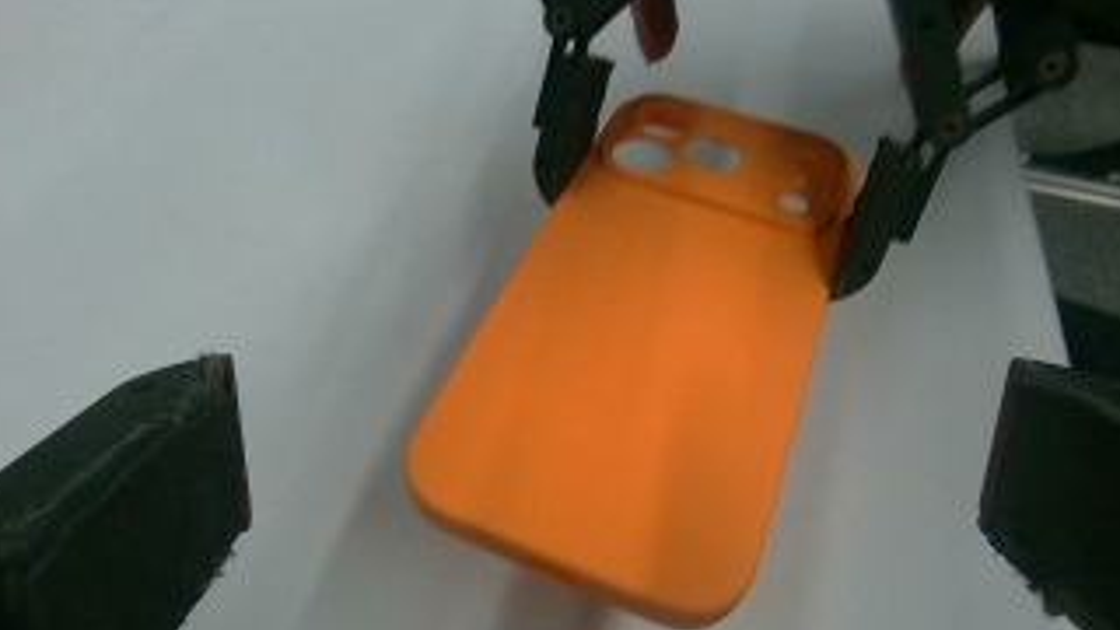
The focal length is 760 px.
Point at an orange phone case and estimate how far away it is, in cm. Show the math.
Position in the image: (603, 435)
Endpoints: (493, 305), (798, 397)
Size in pixels = sqrt((798 - 493)^2 + (397 - 305)^2) = 319 px
Physical size: about 7.3 cm
Depth = focal length * physical size / size in pixels = 760 * 7.3 / 319 = 17.4 cm
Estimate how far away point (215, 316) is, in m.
0.26
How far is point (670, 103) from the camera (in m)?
0.23
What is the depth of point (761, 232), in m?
0.20
